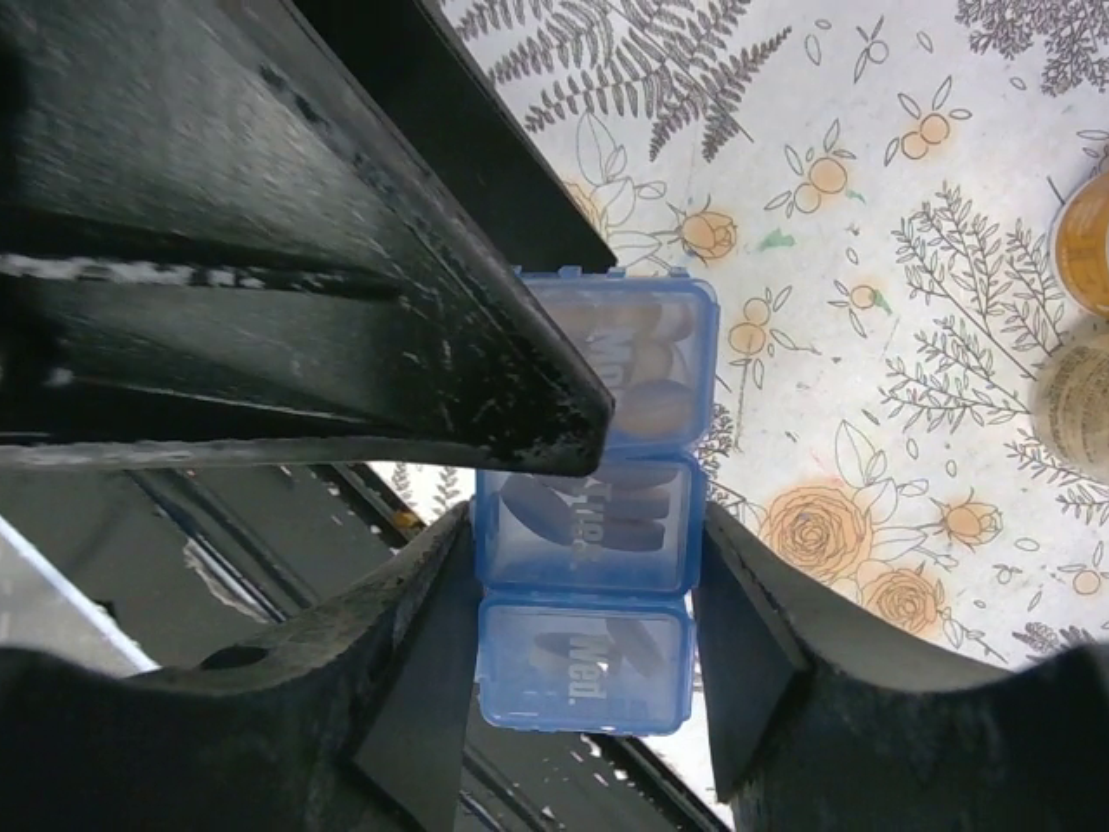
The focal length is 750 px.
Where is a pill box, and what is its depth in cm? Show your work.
Pixel: (586, 663)
Edges: (482, 661), (689, 669)
Span in the image = sqrt((689 - 482)**2 + (669 - 661)**2) = 207 px
Physical span ~ 3.6 cm
Distance = focal length * physical span / span in the image = 750 * 3.6 / 207 = 13.0 cm
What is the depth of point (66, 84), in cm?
7.5
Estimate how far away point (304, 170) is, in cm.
8.0
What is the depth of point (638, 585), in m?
0.127
